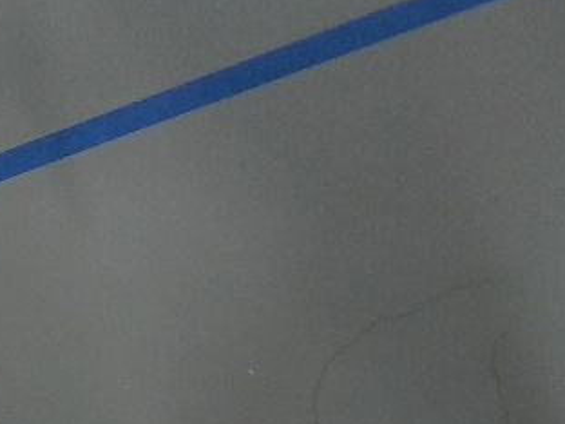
Query: Along the viewing direction, how far away is point 239,270? Tell me briefly.
Result: That's 29.6 centimeters.
Query: What's the distance between point 480,191 and point 388,194? Tell me briefly.
Result: It comes to 2.9 centimeters.
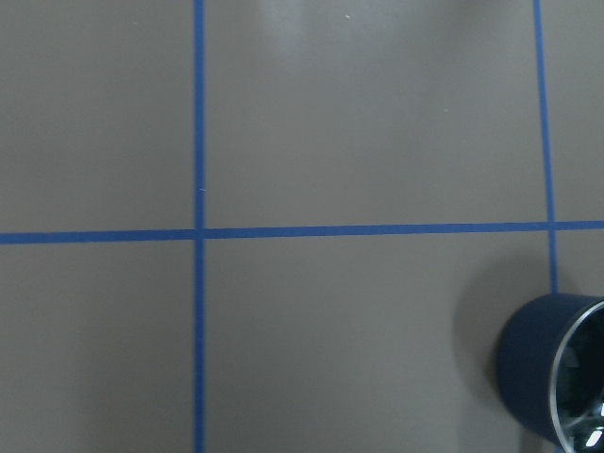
Query: Along the viewing direction, how far away is point 599,251? Tell me briefly.
Result: That's 52.8 centimeters.
Query: What's the distance between point 435,49 and point 99,378? Tell me briefly.
Result: It comes to 48.2 centimeters.
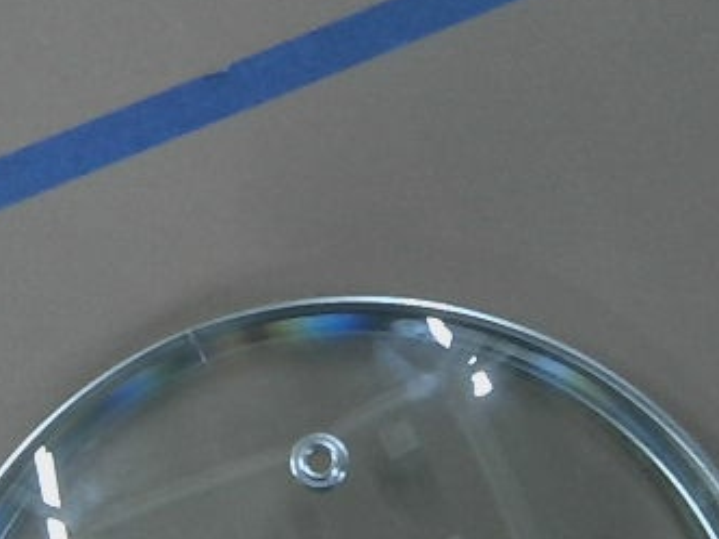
Query: Along the viewing direction, how far away is point 276,434? Tell me briefly.
Result: That's 20.3 centimeters.
Query: What's the distance between point 503,310 and point 16,369? Tell me briefly.
Result: It comes to 10.0 centimeters.
